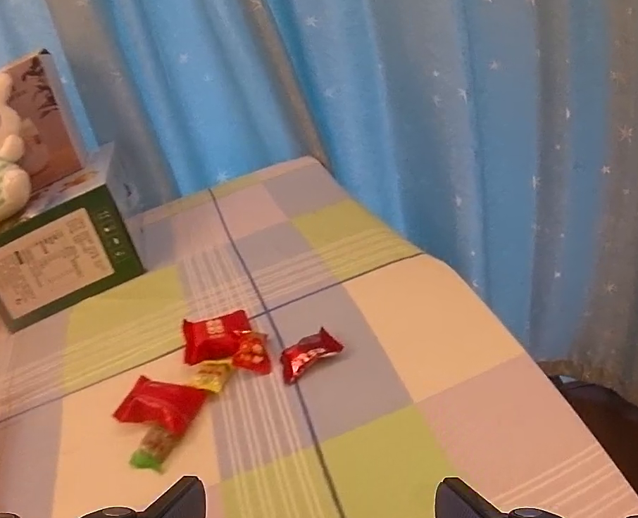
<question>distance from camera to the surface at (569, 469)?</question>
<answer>29 centimetres</answer>
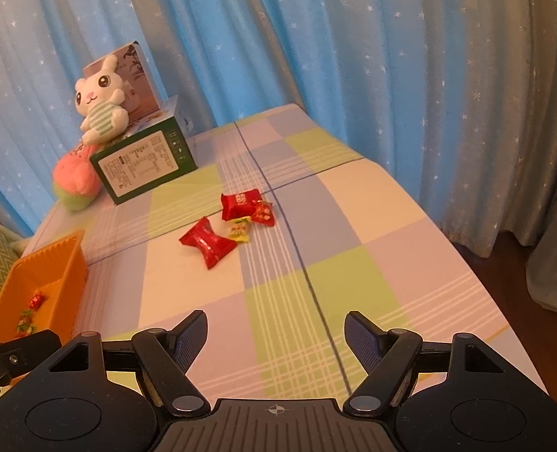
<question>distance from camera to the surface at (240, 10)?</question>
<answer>67 centimetres</answer>
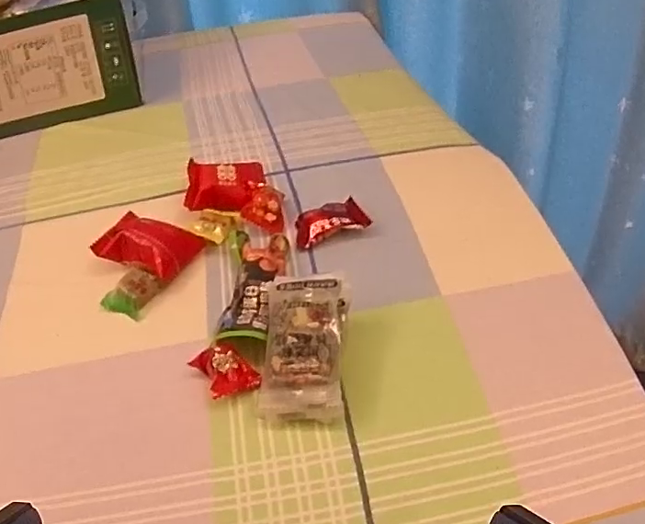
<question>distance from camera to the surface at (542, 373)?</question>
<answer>38 centimetres</answer>
